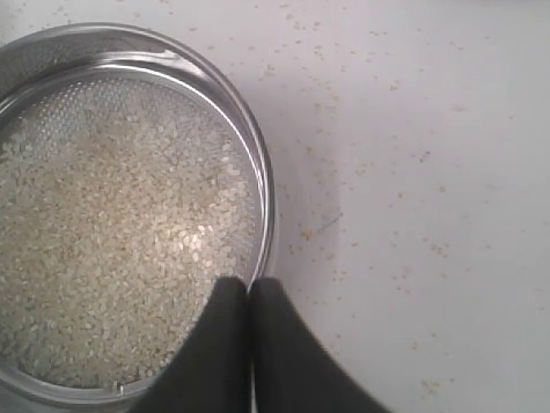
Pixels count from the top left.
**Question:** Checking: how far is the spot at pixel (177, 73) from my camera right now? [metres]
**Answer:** The spot at pixel (177, 73) lies at roughly 0.334 metres from the camera.

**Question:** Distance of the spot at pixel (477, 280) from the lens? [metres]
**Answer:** The image puts the spot at pixel (477, 280) at a depth of 0.314 metres.

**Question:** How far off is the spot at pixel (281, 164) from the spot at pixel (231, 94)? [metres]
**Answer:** A straight line from the spot at pixel (231, 94) to the spot at pixel (281, 164) would be 0.057 metres long.

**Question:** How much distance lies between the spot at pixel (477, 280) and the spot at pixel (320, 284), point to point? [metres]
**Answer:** distance from the spot at pixel (477, 280) to the spot at pixel (320, 284) is roughly 0.083 metres

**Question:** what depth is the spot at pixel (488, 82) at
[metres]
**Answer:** Seen from the camera, the spot at pixel (488, 82) lies at a depth of 0.343 metres.

